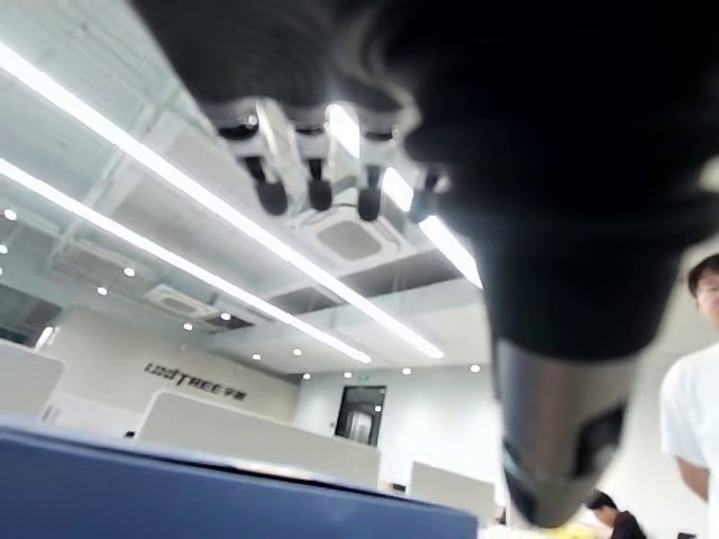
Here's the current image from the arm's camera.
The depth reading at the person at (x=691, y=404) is 34.9 in.
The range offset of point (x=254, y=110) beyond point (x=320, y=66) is 1.3 in.
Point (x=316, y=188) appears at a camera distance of 7.5 in.
